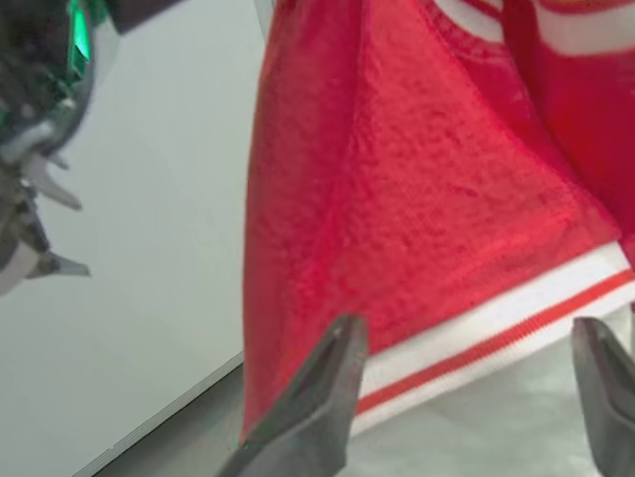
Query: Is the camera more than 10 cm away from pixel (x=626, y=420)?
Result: No.
